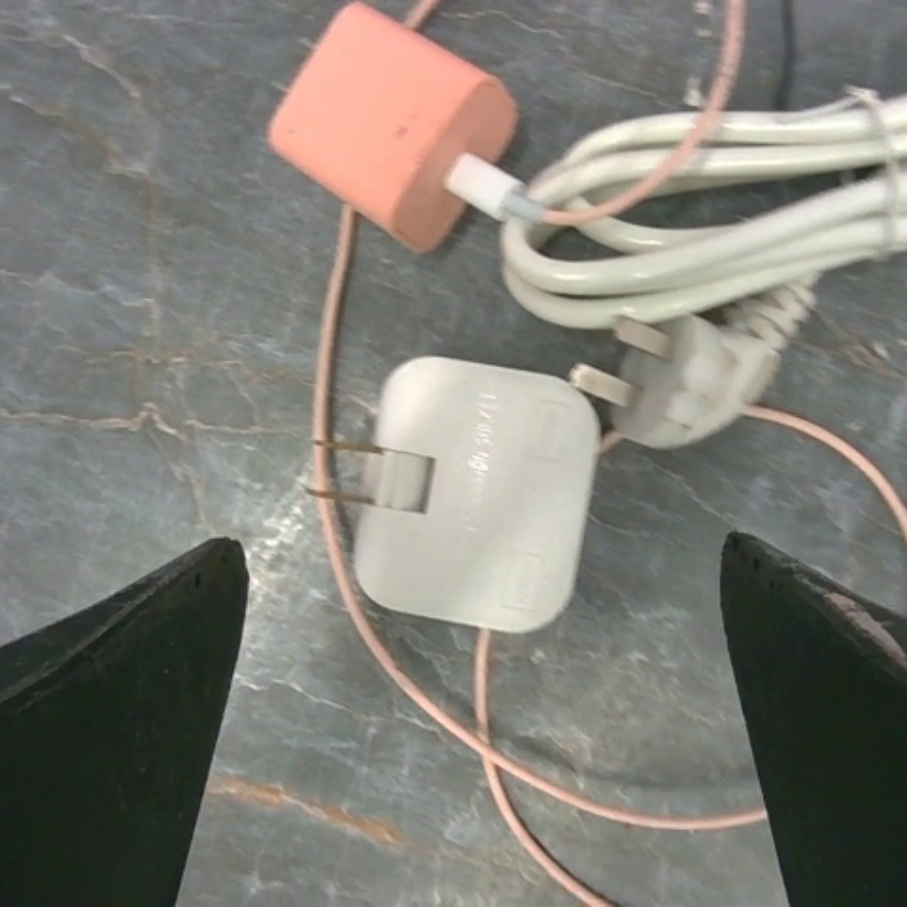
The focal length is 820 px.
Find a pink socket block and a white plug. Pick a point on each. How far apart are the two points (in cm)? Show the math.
Pink socket block: at (392, 108), depth ≈ 18.2 cm
White plug: at (698, 369), depth ≈ 18.8 cm
Gap in the image plane ≈ 9.1 cm
Depth gap = 18.8 - 18.2 = 0.6 cm
Straight-line distance = sqrt(gap in the image plane^2 + depth gap^2) = sqrt(9.1^2 + 0.6^2) = 9.1 cm
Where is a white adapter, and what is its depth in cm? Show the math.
Location: (486, 439)
Edges: (450, 620), (494, 367)
Apparent span = sqrt((494 - 450)^2 + (620 - 367)^2) = 257 px
True span ≈ 6.4 cm
Depth = focal length * true span / apparent span = 820 * 6.4 / 257 = 20.4 cm
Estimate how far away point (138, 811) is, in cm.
10.4
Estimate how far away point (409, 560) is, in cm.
20.4
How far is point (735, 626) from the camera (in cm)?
14.0
